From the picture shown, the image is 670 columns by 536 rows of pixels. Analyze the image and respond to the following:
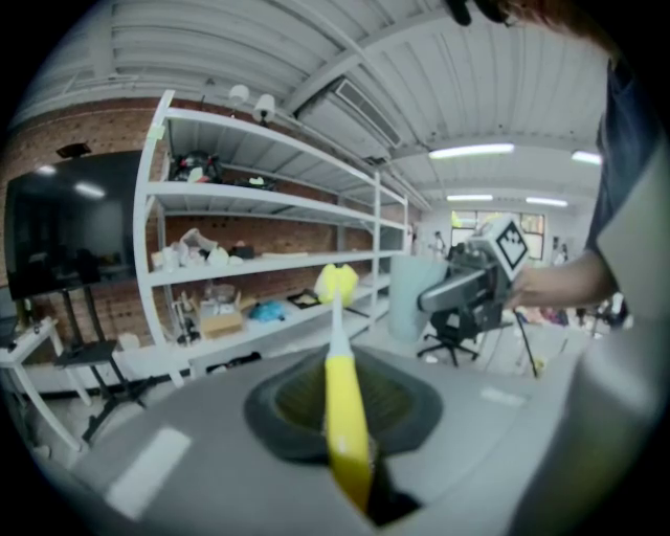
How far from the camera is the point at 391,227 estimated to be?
2.619m

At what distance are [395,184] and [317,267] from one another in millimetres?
2540

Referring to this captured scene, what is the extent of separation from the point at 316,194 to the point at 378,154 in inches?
48.13

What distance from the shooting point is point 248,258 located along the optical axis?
1.018 m

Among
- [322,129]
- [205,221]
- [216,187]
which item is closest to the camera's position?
[216,187]

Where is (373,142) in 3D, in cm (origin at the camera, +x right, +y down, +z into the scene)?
(50.0, -169.1, 176.3)

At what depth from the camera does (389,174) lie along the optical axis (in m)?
2.586

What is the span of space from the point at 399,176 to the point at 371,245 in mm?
1432

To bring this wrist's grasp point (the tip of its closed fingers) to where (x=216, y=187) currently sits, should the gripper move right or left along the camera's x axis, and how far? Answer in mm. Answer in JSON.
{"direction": "left", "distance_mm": 604}

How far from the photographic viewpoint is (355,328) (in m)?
1.754

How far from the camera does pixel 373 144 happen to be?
5.941ft

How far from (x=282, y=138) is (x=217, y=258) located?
83.4 cm

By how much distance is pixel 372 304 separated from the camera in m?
1.892

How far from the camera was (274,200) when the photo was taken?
0.863 m

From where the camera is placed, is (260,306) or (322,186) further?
(322,186)

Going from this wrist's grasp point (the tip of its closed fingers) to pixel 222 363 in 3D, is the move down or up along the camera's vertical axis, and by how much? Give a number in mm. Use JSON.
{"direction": "down", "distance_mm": 718}

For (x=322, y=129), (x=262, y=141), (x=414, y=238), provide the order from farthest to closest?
(x=414, y=238), (x=322, y=129), (x=262, y=141)

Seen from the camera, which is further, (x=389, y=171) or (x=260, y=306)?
(x=389, y=171)

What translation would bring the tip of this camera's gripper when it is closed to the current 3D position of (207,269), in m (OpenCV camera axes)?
(-0.647, -0.046, 0.548)

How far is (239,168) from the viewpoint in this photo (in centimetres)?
112.5

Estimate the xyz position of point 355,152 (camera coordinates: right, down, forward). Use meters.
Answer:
(0.289, -1.740, 2.039)

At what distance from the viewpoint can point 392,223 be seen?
6.757ft

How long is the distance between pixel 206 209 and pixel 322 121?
1524 millimetres

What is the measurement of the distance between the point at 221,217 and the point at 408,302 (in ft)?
5.001

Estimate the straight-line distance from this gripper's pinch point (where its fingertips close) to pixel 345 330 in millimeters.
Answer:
1715

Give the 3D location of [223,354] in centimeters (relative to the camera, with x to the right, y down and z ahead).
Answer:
(-97.3, 74.8, 108.9)

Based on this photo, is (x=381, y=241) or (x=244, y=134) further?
(x=381, y=241)
